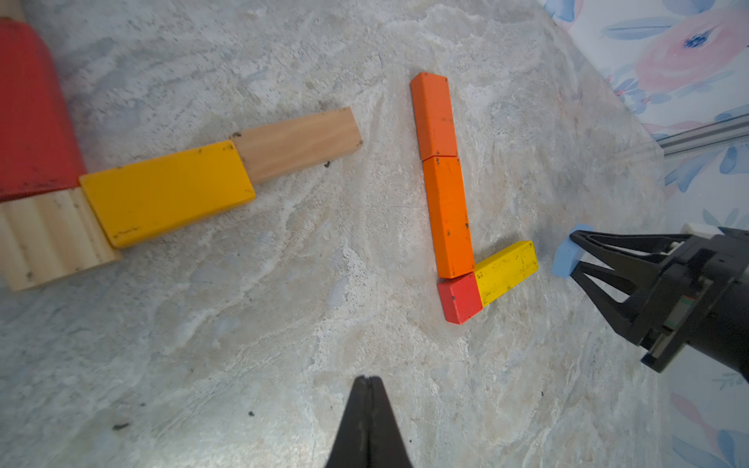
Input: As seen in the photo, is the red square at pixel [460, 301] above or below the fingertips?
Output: The red square at pixel [460, 301] appears above the fingertips in the photo.
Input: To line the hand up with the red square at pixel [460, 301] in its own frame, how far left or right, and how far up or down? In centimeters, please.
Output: The sideways and vertical offset from the gripper's axis to the red square at pixel [460, 301] is 7.0 centimeters right and 4.5 centimeters down.
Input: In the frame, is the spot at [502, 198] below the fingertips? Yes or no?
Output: No.
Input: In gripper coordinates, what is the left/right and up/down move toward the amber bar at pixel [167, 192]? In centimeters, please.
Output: In the tool frame, pointing the fingers straight at the amber bar at pixel [167, 192] calls for a shift of 9.0 centimeters left and 5.2 centimeters up.
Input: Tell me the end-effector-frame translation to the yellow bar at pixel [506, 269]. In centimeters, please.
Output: Go 12.3 centimeters right, 4.2 centimeters down and 13.5 centimeters forward.
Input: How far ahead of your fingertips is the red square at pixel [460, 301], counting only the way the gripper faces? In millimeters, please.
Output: 98 millimeters or so.
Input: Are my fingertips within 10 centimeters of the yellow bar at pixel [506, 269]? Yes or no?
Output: no
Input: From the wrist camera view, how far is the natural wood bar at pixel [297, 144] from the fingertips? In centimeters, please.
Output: 12.1 centimeters away.
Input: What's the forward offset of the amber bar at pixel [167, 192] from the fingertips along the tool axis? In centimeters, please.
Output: 5.1 centimeters.
